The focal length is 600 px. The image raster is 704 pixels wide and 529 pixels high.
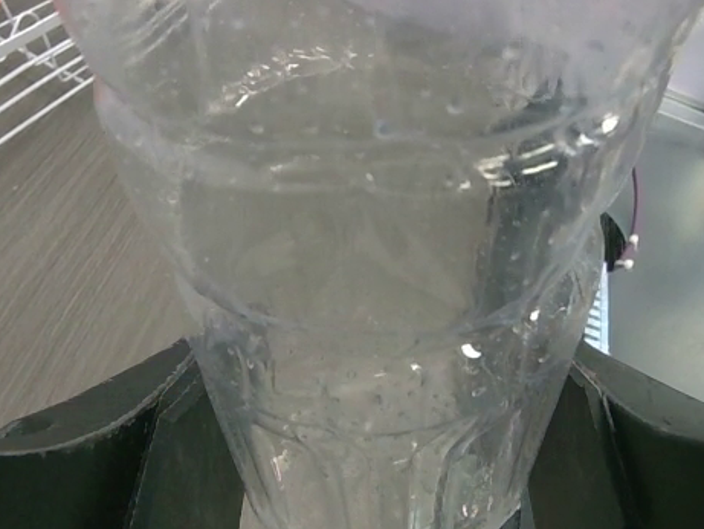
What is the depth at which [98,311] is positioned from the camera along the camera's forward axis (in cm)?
43.8

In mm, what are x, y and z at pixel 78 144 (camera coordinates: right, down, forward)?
(-229, -101, 518)

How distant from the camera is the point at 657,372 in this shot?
1.649 ft

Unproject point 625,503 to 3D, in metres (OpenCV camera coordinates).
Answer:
(0.034, 0.030, 0.072)

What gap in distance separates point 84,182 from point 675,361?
0.53m

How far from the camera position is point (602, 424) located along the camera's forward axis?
8.1 centimetres

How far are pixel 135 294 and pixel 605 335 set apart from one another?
38.7 centimetres

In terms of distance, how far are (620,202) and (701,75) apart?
0.24 meters

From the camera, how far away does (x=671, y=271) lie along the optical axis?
1.887 feet

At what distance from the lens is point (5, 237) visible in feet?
1.50

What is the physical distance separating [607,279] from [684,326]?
0.08m

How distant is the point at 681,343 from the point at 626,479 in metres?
0.53

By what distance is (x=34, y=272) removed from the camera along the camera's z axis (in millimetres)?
445

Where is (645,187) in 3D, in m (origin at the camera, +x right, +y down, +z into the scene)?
(0.328, -0.086, 0.642)

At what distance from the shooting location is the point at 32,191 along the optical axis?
483mm

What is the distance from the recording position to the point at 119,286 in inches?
17.77

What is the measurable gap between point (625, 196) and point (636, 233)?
0.05 metres

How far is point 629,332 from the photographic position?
0.52 metres
